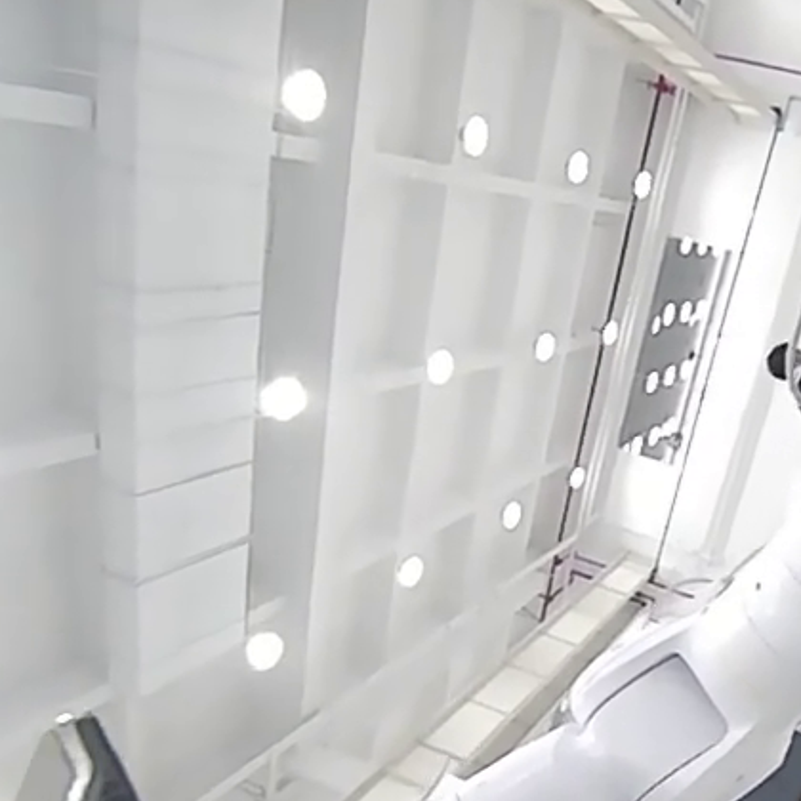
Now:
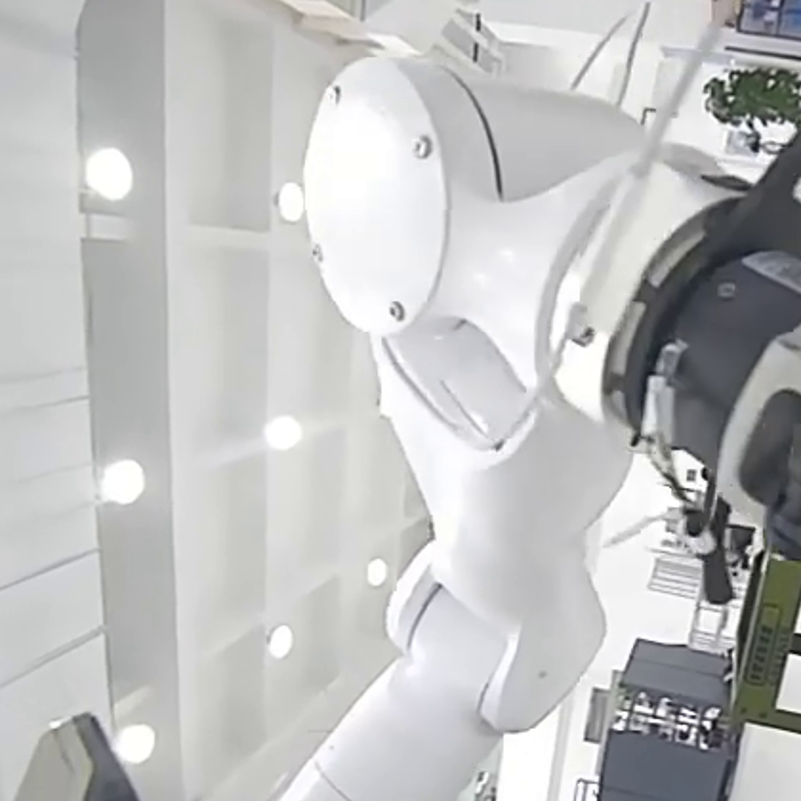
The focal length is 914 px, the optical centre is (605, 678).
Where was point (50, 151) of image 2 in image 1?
[251, 68]
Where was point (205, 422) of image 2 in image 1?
[366, 348]
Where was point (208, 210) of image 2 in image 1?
[395, 138]
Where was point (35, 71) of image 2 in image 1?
out of view
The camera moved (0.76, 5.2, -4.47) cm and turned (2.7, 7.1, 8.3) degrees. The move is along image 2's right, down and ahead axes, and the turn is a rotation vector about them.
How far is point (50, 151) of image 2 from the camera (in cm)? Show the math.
Match in image 1: (251, 68)
Lens distortion: too large to triangulate
Estimated depth ≈ 393.4 cm
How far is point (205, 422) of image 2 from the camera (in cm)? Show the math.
Match in image 1: (366, 348)
Lens distortion: small
Without the rotation = (366, 348) rotated by (-2.7, -7.1, -8.3) degrees = (201, 429)
Parallax in y = 429 - 422 = 7 px, too small to triangulate
Estimated depth ≈ 506.4 cm
